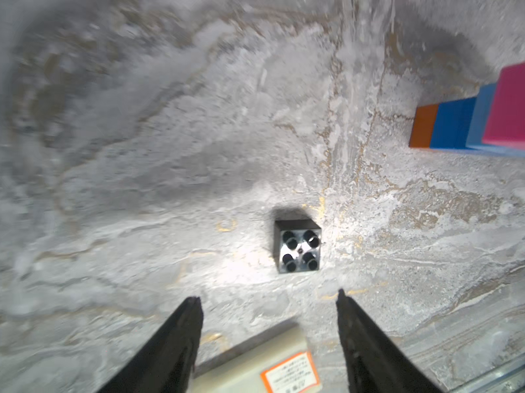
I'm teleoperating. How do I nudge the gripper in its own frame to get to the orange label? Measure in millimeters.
right by 18 millimeters / down by 116 millimeters / forward by 29 millimeters
